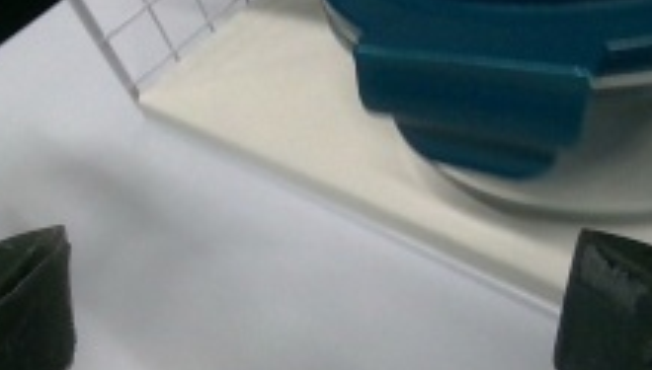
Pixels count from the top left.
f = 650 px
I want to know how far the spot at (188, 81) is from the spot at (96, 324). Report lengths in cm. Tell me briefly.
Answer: ~12.3cm
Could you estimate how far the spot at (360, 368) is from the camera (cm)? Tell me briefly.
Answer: About 18.1cm from the camera.
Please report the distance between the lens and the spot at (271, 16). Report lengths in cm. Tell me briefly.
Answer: Somewhere near 31.3cm.
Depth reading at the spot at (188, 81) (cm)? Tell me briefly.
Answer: About 29.5cm from the camera.
